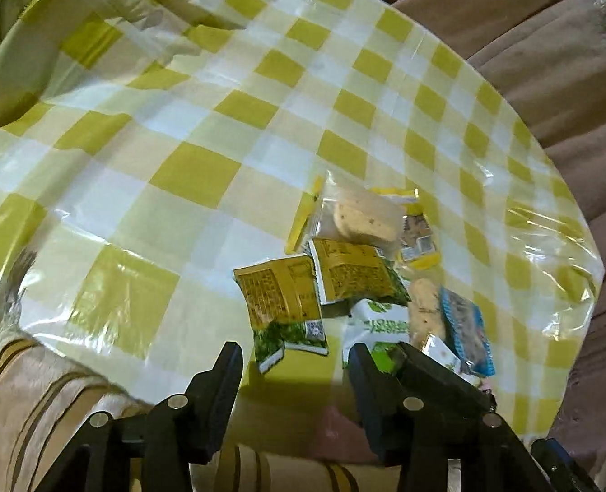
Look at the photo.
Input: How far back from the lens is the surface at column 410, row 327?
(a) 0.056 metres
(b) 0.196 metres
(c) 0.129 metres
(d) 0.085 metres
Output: b
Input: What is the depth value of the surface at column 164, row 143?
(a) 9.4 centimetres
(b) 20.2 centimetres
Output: b
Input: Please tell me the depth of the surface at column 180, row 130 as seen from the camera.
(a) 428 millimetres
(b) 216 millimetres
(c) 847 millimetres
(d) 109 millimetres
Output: b
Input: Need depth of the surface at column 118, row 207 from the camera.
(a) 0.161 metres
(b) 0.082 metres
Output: a
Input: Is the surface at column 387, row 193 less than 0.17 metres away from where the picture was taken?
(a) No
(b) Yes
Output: a
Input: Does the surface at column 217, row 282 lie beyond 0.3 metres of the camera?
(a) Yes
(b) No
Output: b
